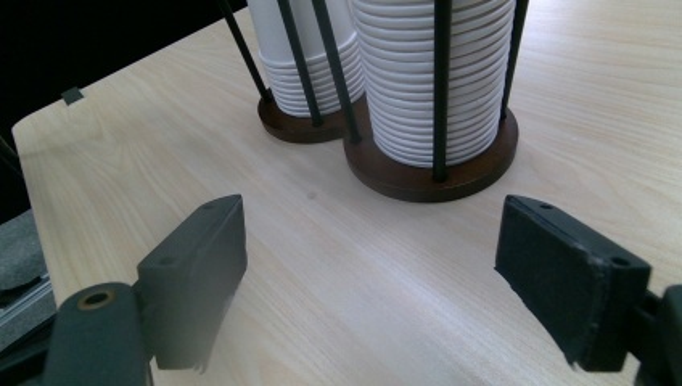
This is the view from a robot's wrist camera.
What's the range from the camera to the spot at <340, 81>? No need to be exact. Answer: About 20 cm from the camera.
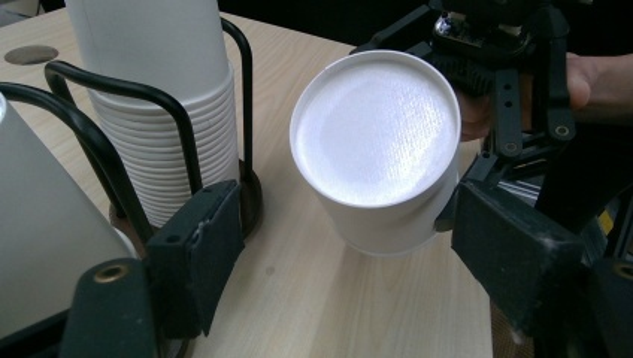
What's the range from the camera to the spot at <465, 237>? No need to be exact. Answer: About 9 cm from the camera.
